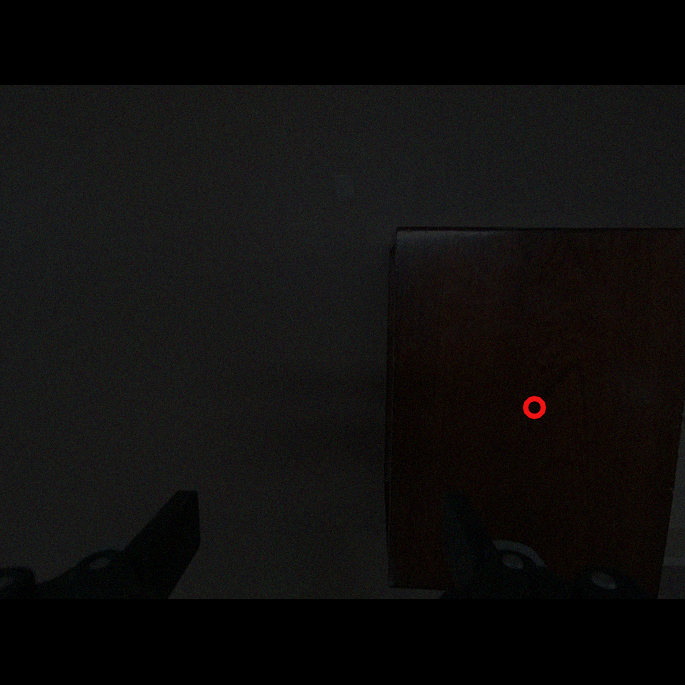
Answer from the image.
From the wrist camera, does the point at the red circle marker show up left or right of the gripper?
right
